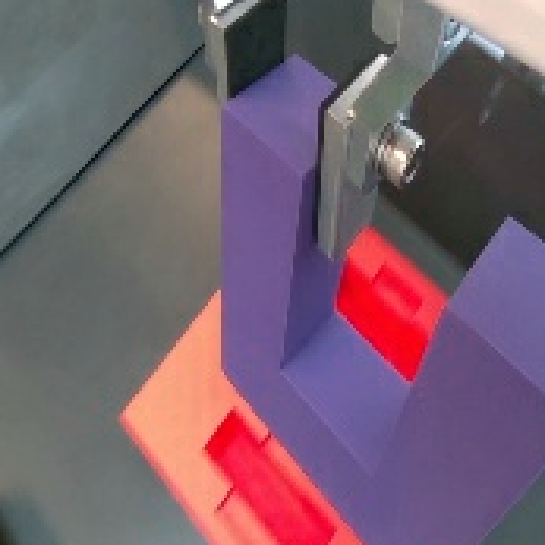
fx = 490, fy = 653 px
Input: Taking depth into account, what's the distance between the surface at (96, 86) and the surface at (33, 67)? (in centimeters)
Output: The distance is about 6.3 centimeters.
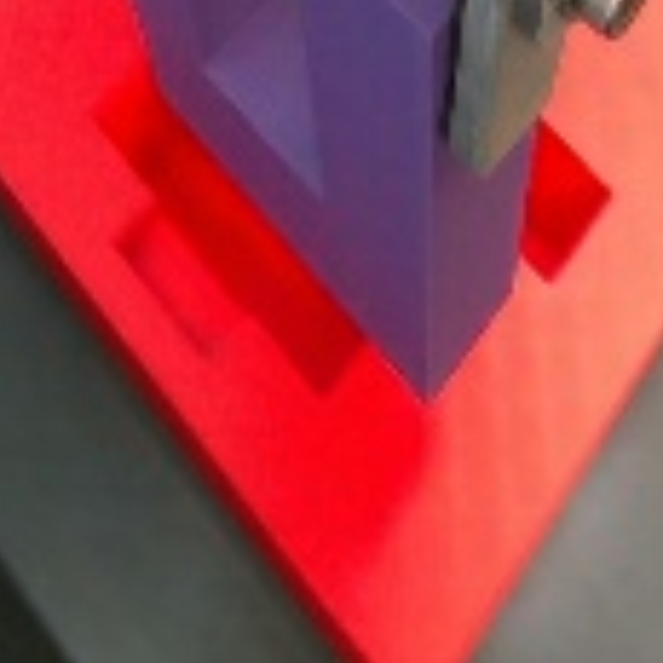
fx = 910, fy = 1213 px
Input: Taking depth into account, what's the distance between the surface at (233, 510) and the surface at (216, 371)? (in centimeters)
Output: The distance is about 4.2 centimeters.
